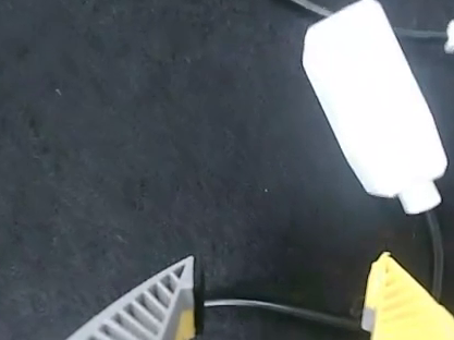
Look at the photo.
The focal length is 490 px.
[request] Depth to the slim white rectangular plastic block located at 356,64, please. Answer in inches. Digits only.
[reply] 5.0
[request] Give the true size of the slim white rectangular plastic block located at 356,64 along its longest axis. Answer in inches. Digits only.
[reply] 2.2
